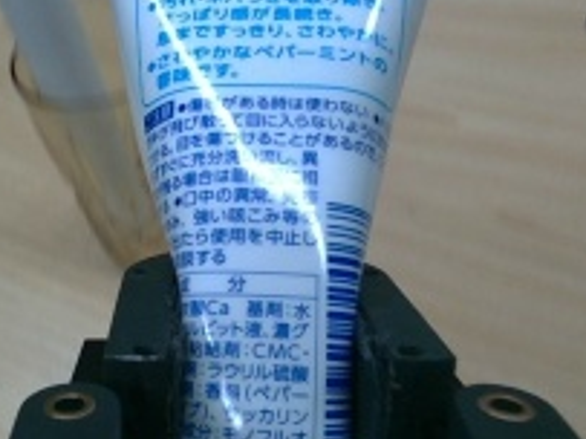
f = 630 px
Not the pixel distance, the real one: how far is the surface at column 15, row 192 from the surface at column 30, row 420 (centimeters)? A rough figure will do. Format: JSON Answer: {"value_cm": 27}
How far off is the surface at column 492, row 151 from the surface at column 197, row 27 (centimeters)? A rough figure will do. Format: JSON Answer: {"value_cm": 24}
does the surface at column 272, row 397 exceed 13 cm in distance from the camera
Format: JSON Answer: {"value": false}
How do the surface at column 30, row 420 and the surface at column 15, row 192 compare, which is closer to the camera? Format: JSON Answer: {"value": "surface at column 30, row 420"}
